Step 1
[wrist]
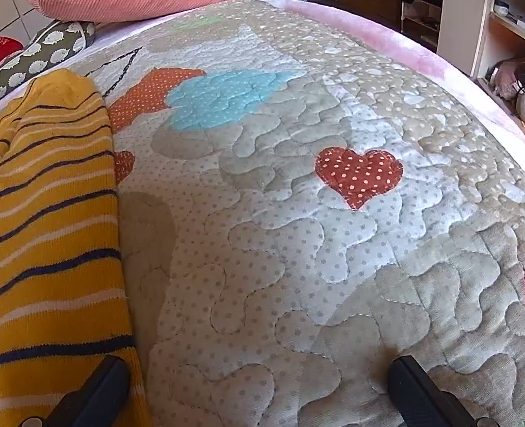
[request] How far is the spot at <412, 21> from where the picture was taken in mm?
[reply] The distance between the lens and the spot at <412, 21> is 1651 millimeters.
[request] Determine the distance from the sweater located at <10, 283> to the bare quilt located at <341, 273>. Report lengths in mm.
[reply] The sweater located at <10, 283> and the bare quilt located at <341, 273> are 155 millimeters apart.
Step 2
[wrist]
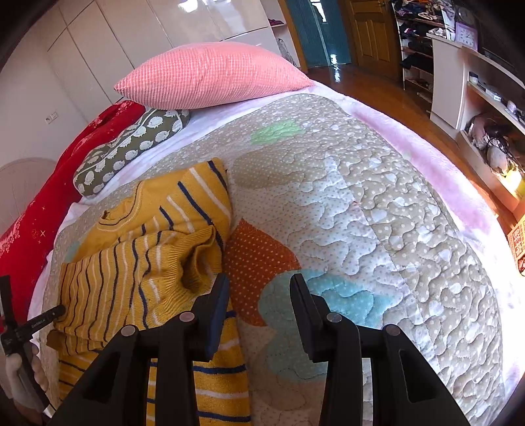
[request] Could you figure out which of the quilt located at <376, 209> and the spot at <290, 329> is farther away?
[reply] In terms of distance to the camera, between the quilt located at <376, 209> and the spot at <290, 329> the larger belongs to the quilt located at <376, 209>.
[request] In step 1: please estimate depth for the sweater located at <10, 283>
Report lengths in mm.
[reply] The sweater located at <10, 283> appears at a camera distance of 115 millimeters.
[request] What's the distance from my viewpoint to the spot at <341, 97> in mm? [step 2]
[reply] The depth of the spot at <341, 97> is 292 millimeters.
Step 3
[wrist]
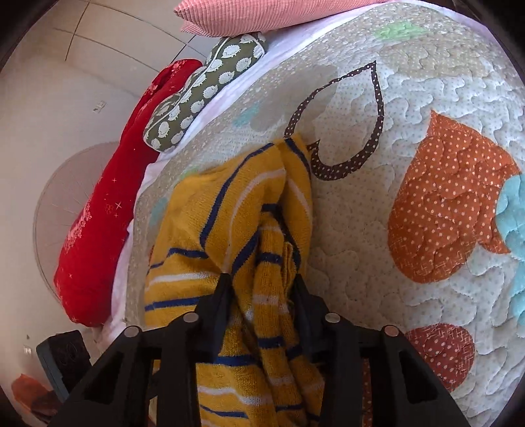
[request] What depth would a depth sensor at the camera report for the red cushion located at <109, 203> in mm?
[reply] Measured from the camera, the red cushion located at <109, 203> is 544 millimeters away.
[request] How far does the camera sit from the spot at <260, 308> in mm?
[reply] The z-distance from the camera to the spot at <260, 308> is 94 millimeters.
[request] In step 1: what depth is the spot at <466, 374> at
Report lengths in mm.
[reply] From the lens, the spot at <466, 374> is about 84 millimeters away.
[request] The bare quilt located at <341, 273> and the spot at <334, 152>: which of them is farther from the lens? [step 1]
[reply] Measured from the camera, the farther of the bare quilt located at <341, 273> and the spot at <334, 152> is the spot at <334, 152>.
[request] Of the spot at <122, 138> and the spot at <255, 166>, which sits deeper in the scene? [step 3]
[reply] From the camera's viewpoint, the farther of the spot at <122, 138> and the spot at <255, 166> is the spot at <122, 138>.
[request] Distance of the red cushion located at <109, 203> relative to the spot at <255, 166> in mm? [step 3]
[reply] The distance separating the spot at <255, 166> and the red cushion located at <109, 203> is roughly 660 millimeters.
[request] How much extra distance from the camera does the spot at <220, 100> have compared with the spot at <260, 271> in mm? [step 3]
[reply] The depth gap between the spot at <260, 271> and the farther spot at <220, 100> is 272 millimeters.
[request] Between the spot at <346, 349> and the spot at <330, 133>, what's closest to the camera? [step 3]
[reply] Of the spot at <346, 349> and the spot at <330, 133>, the camera is closer to the spot at <346, 349>.
